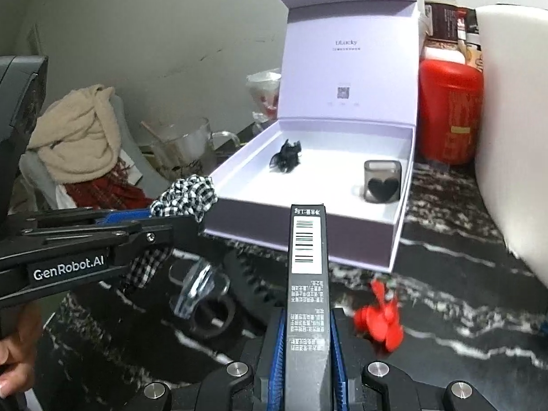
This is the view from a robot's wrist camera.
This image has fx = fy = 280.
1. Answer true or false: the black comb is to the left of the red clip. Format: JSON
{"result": "true"}
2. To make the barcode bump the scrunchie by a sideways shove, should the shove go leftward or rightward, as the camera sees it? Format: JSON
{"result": "leftward"}
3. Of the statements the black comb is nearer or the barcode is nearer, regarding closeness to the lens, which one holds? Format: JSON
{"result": "the barcode is nearer"}
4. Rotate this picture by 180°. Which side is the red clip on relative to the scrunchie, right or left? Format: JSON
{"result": "left"}
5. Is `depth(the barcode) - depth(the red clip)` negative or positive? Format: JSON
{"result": "negative"}
